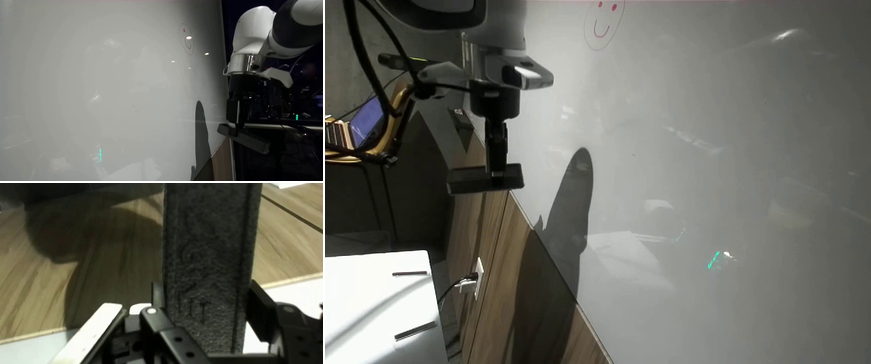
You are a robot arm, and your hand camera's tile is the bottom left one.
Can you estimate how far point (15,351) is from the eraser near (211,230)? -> Looks like 33.1cm.
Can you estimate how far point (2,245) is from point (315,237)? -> Looks like 76.1cm.
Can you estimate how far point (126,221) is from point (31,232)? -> Looks like 31.5cm.
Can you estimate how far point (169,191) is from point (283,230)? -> Looks like 40.9cm.
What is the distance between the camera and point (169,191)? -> Approximately 14.2cm.
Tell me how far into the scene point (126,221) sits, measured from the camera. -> The depth is 68.6cm.
